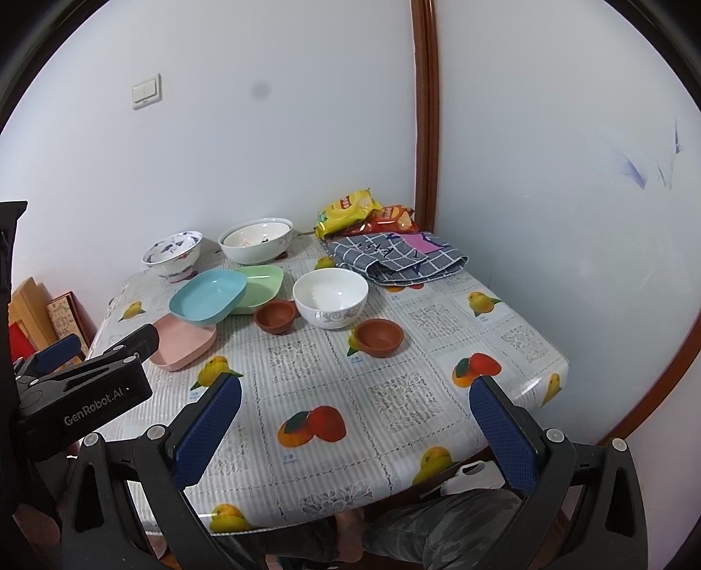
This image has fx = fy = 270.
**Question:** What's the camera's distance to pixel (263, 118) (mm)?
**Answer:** 566 millimeters

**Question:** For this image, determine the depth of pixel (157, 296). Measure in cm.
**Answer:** 52.3 centimeters

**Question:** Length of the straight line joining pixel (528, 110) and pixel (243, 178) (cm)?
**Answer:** 72.5 centimeters

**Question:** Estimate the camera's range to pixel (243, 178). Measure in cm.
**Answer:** 63.7 centimeters

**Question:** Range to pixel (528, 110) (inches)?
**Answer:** 15.1 inches

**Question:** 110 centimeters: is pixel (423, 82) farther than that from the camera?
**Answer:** nope

